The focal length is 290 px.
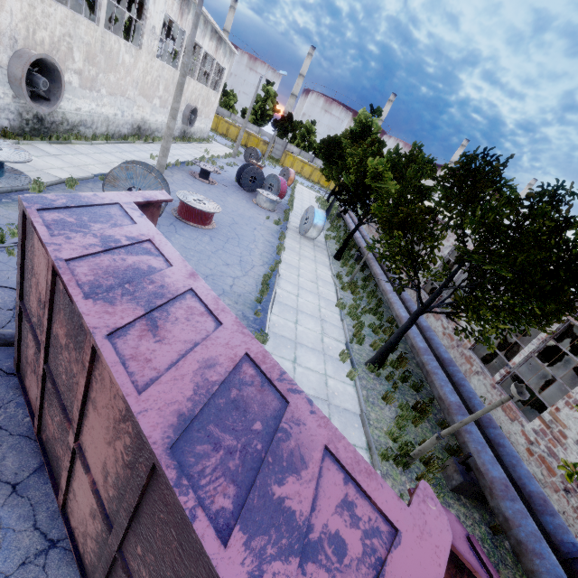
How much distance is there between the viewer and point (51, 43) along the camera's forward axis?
12.3m

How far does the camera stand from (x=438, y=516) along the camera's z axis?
2.42 meters

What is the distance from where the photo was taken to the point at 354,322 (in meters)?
12.2

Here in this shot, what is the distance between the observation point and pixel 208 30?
25.0 meters

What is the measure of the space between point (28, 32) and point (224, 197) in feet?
34.7

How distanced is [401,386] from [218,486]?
29.9 ft

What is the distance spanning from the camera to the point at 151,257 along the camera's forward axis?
3.76m

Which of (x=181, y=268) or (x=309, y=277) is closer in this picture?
(x=181, y=268)

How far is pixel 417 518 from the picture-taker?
7.58ft

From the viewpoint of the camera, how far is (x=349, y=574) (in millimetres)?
1816

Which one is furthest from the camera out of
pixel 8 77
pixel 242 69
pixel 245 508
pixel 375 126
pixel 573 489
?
pixel 242 69

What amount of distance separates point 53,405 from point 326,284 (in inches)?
471

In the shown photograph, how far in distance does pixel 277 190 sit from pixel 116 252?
839 inches

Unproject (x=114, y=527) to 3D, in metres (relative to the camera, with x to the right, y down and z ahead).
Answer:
(-1.49, 2.04, 2.47)

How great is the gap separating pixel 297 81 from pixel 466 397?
292 feet

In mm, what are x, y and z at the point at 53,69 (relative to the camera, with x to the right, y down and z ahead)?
(-10150, -9488, 12469)

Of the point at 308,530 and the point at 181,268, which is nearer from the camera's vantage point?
the point at 308,530

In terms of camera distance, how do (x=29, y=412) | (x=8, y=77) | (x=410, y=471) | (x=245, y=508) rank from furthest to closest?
(x=8, y=77) → (x=410, y=471) → (x=29, y=412) → (x=245, y=508)

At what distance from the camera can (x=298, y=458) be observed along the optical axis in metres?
2.29

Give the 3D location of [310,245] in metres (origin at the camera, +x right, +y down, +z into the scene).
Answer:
(1.38, -2.84, 18.77)

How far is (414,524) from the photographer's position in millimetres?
2262

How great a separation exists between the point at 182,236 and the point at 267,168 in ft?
107

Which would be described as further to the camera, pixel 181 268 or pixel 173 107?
pixel 173 107
